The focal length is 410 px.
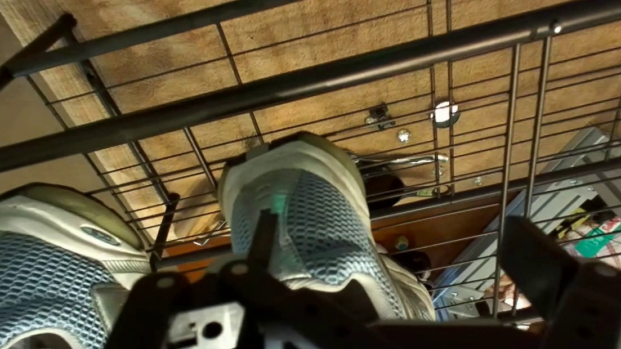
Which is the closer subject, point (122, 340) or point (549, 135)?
point (122, 340)

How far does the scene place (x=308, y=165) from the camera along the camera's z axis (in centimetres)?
22.3

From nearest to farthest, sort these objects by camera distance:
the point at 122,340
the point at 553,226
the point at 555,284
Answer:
the point at 122,340, the point at 555,284, the point at 553,226

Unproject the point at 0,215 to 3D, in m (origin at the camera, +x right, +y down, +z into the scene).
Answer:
(-0.171, 0.023, 0.228)

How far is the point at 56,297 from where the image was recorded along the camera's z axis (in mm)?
220

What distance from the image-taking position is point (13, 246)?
8.66 inches

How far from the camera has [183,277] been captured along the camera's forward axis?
11.0 cm

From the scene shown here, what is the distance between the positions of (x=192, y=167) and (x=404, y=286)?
1.461 ft

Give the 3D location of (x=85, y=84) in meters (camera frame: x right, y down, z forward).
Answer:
(-0.295, -0.118, 0.546)

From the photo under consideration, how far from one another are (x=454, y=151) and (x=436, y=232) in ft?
0.591

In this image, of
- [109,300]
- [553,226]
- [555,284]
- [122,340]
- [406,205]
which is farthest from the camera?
[553,226]

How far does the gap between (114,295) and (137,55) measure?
37.1cm

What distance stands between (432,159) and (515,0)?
23.7 cm

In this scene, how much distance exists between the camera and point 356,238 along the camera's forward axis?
210 millimetres

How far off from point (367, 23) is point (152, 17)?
0.260 meters

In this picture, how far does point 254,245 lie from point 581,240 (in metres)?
0.785

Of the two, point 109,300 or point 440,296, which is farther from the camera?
point 440,296

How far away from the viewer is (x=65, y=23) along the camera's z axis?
0.491m

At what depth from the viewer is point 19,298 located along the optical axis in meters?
0.209

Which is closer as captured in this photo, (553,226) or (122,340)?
(122,340)

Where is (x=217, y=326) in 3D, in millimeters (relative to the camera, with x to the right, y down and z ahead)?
(-26, 42, 114)

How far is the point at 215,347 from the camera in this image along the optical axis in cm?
11.5

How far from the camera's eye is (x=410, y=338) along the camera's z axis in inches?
3.56
